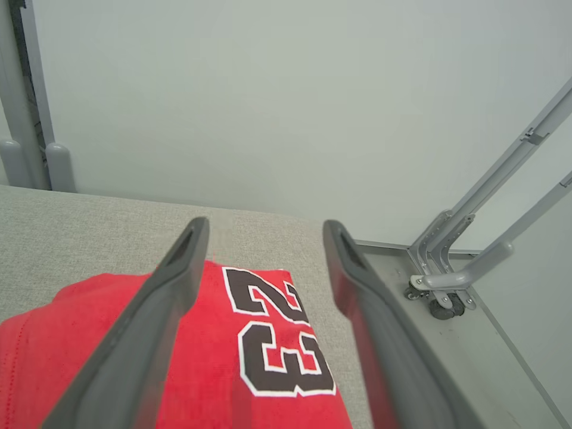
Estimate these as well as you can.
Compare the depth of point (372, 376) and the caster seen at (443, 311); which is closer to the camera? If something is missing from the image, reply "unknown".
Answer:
point (372, 376)
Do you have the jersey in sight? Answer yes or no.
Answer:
yes
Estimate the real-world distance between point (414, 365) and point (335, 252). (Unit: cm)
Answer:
4
